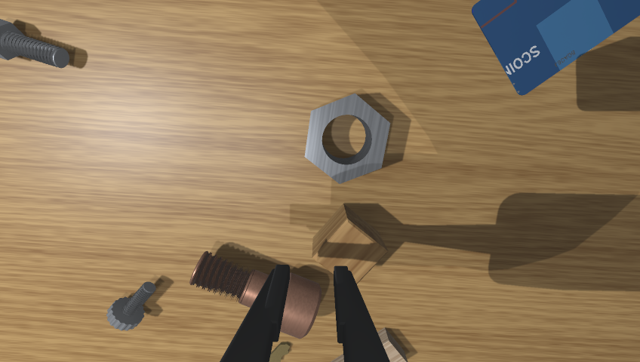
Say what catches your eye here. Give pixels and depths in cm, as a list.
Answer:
- nut [367, 153]: 15.2 cm
- block [348, 243]: 15.5 cm
- bolt [251, 284]: 16.5 cm

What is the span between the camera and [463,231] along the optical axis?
183 mm

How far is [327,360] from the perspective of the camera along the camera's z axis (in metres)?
0.203

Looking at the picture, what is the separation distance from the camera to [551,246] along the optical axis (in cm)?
18.6

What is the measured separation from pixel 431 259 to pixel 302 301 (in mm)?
82

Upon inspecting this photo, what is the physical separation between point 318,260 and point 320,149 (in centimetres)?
5.6

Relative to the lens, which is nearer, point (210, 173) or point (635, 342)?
point (210, 173)

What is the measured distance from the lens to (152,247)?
0.184 metres

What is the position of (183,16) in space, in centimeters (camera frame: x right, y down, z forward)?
(-6.8, -8.3, 15.5)

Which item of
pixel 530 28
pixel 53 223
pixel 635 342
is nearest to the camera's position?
pixel 530 28

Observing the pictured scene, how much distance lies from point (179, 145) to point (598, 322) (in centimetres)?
28.0

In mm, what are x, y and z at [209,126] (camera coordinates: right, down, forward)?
(-60, -30, 168)

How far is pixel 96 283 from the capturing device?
189 mm

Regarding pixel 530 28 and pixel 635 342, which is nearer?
pixel 530 28

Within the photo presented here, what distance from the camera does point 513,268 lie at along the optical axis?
0.189 meters

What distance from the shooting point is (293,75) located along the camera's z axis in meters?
0.162

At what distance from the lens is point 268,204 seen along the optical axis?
17.8cm

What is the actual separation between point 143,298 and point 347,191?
0.132 metres
